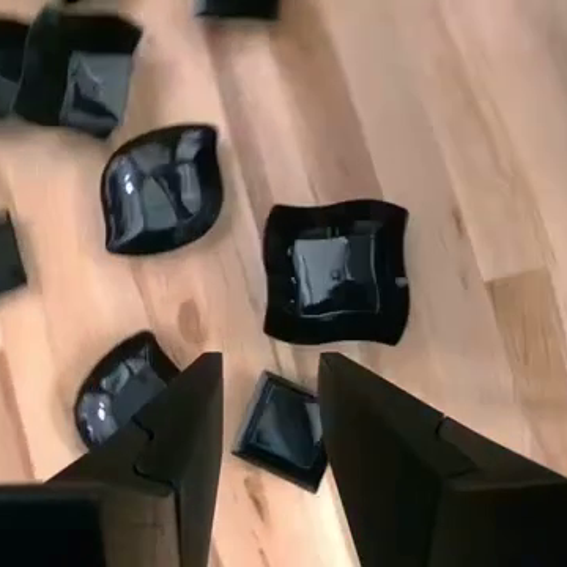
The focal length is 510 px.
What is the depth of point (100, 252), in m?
0.389
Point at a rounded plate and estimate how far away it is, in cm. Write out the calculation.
Location: (122, 391)
Edges: (76, 425), (160, 349)
Apparent size = sqrt((160 - 76)^2 + (425 - 349)^2) = 113 px
Real size: about 8.3 cm
Distance = focal length * real size / apparent size = 510 * 8.3 / 113 = 37.5 cm
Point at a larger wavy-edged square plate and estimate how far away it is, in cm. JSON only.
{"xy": [336, 271], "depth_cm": 33.0}
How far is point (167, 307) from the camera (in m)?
0.376
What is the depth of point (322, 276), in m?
0.333
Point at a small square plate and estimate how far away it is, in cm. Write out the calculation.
Location: (281, 424)
Edges: (270, 470), (308, 392)
Apparent size = sqrt((308 - 270)^2 + (470 - 392)^2) = 87 px
Real size: about 6.0 cm
Distance = focal length * real size / apparent size = 510 * 6.0 / 87 = 35.2 cm
